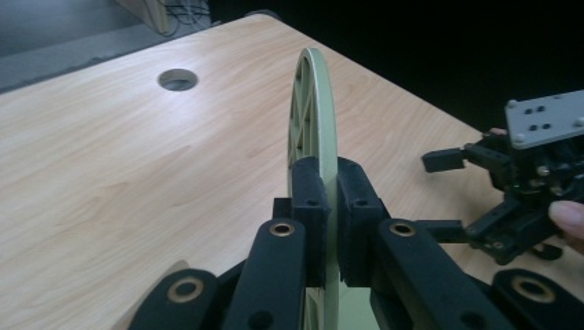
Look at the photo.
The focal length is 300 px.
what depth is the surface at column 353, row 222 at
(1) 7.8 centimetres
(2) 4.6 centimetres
(1) 7.8 centimetres
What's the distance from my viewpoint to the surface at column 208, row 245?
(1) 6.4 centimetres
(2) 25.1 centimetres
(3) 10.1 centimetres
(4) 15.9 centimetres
(2) 25.1 centimetres
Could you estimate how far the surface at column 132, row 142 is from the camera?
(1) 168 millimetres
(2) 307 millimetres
(2) 307 millimetres
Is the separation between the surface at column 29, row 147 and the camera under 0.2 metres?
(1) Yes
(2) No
(2) No
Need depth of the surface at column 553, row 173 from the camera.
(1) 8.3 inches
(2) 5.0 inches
(1) 8.3 inches
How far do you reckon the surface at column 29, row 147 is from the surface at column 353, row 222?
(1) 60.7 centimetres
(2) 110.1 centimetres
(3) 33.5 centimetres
(3) 33.5 centimetres
